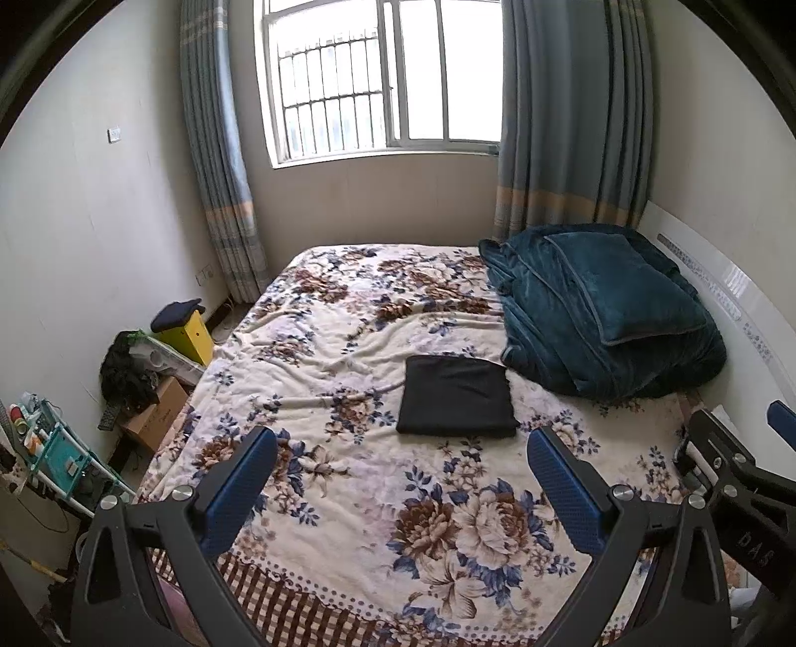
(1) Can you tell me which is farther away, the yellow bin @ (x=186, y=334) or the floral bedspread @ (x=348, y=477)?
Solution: yellow bin
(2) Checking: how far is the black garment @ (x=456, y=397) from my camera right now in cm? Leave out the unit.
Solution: 77.3
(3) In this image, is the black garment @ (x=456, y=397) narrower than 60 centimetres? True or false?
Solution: true
